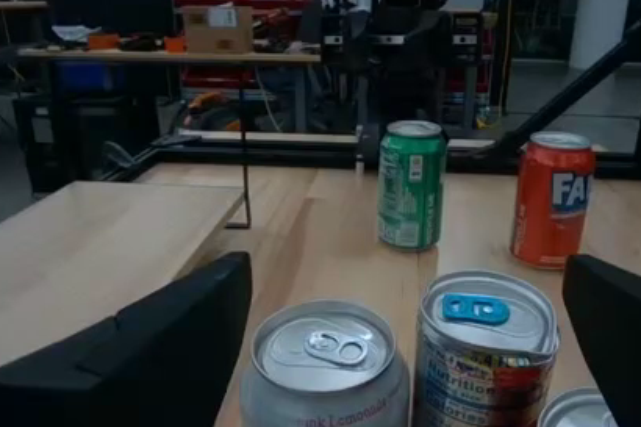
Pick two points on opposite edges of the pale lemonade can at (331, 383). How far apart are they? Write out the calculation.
Real size ≈ 6.3 cm
Edge pixels: (241, 383), (408, 383)
Apparent size = 408 - 241 = 167 px
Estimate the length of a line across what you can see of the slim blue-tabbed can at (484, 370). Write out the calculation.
Real size ≈ 4.8 cm
Edge pixels: (416, 367), (549, 374)
Apparent size = √((549 - 416)² + (374 - 367)²) = 133 px
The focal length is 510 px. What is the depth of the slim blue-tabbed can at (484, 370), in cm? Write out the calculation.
Depth = focal length × real size / apparent size = 510 × 4.8 / 133 = 18.4 cm
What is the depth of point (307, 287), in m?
0.453
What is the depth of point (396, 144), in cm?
47.5
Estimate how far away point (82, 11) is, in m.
4.149
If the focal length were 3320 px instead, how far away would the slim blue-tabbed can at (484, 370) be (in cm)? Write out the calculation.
Depth = focal length × real size / apparent size = 3320 × 4.8 / 133 = 119.8 cm
